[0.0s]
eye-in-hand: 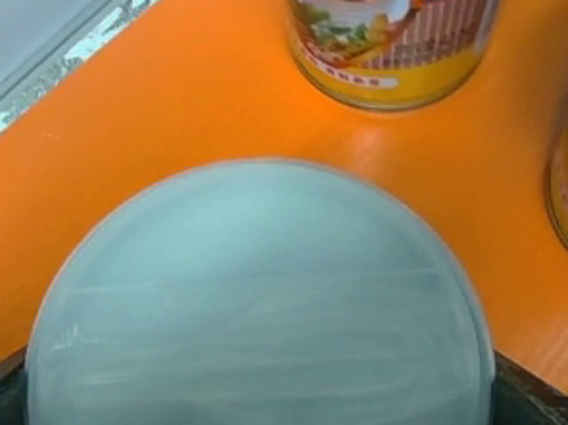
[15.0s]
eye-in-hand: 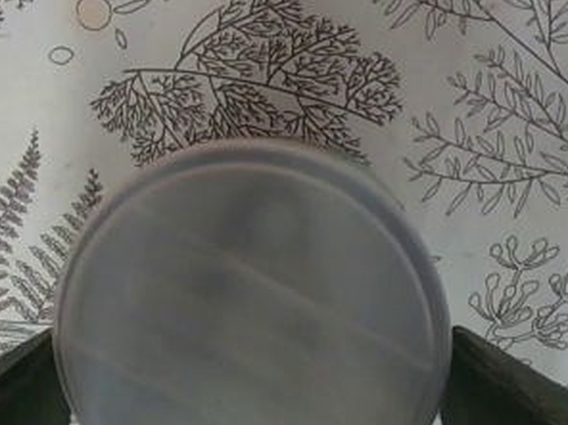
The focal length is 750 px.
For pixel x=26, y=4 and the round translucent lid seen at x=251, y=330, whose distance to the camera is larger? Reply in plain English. Pixel x=26, y=4 is further away.
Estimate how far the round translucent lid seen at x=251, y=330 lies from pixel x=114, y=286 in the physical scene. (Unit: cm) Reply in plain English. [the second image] roughly 2.5 cm
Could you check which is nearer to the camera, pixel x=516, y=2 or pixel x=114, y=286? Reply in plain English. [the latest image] It looks like pixel x=114, y=286 is nearer.
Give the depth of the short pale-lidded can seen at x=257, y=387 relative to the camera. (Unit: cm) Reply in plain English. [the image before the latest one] Depth: 11.0 cm.
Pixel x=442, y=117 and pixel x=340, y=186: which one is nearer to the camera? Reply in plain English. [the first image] It looks like pixel x=340, y=186 is nearer.
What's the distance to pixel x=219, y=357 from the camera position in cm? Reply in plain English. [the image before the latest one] Around 11.3 cm.
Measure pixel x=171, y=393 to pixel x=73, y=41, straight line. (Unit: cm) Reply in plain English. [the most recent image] The distance is about 10.2 cm.
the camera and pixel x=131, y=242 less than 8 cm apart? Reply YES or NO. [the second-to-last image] NO
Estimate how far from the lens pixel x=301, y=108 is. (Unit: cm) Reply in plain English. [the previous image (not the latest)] 23.9 cm or so.
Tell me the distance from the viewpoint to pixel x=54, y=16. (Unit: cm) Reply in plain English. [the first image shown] Around 74.6 cm.
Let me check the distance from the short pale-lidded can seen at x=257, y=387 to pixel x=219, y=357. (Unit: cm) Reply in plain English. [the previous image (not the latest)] Somewhere around 0.8 cm.
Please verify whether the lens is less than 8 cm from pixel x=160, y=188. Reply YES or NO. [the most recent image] NO
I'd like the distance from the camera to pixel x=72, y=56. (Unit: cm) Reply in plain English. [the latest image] It's roughly 19.1 cm from the lens.
